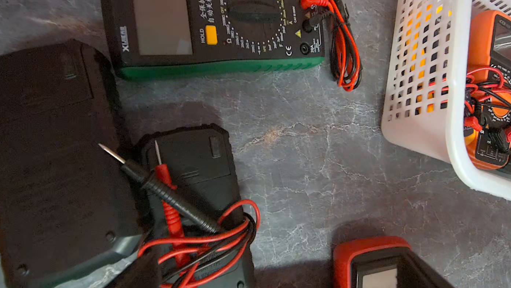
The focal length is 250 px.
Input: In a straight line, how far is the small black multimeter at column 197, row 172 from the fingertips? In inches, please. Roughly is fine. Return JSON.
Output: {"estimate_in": 4}
